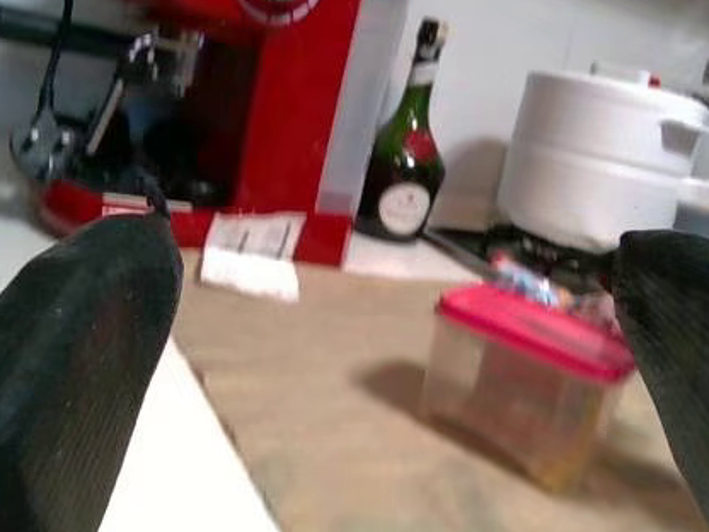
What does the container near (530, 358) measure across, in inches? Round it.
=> 3 in
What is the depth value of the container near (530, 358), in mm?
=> 310 mm
